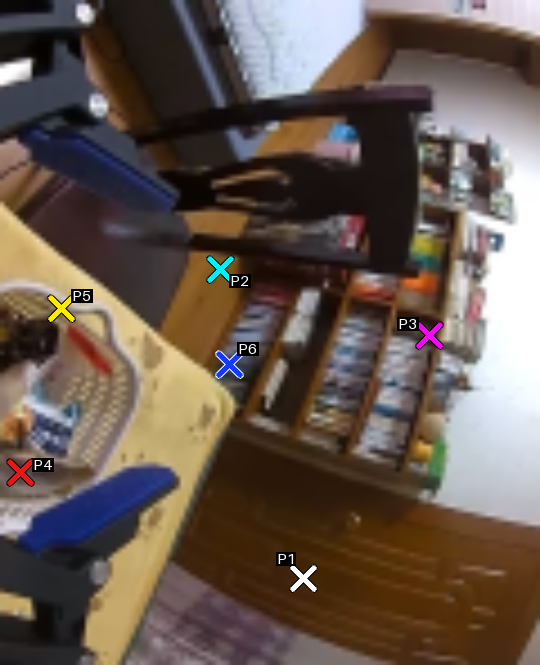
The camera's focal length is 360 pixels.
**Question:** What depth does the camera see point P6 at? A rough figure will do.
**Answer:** 6 feet

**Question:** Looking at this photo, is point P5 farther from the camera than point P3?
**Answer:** no

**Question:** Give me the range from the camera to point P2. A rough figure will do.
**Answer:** 6 feet

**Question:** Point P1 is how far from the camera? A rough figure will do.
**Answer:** 5 feet

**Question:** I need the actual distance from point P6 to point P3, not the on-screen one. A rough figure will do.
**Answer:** 3 feet

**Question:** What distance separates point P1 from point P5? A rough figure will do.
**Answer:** 6 feet

